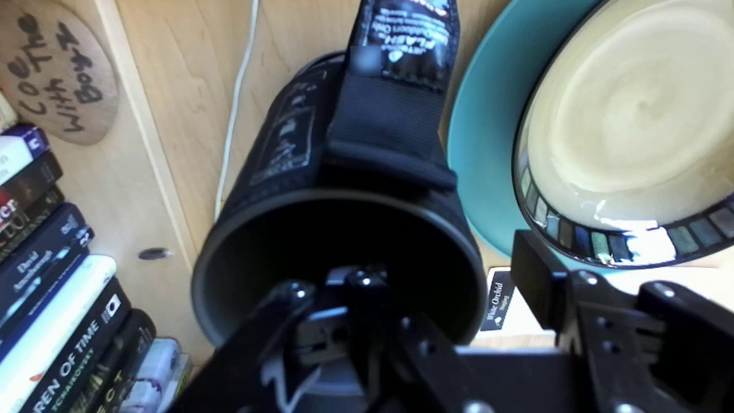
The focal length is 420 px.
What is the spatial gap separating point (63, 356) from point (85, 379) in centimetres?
3.2

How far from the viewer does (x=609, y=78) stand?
0.890 feet

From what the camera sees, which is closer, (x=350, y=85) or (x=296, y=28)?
(x=350, y=85)

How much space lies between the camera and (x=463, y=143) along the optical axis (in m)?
0.301

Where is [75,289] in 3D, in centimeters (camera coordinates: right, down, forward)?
(-20.6, 5.7, 29.3)

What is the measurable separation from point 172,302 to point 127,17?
0.227 meters

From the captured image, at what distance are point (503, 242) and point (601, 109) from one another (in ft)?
0.413

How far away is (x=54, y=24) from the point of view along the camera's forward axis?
9.17 inches

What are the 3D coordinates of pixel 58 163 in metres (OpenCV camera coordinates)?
(-0.211, -0.030, 0.285)

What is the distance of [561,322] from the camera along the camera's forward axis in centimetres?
11.8

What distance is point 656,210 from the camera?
309mm

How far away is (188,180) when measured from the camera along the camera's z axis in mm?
313

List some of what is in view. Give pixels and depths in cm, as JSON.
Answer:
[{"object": "black bowl", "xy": [636, 103], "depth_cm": 28.2}, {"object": "teal plate", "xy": [484, 143], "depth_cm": 30.2}]

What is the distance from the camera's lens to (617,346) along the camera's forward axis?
0.088 metres

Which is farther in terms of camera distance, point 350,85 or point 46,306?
point 46,306

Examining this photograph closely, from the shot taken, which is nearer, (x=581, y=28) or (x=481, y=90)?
(x=581, y=28)

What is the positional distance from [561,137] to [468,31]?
0.320 feet

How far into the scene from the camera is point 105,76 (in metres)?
0.252
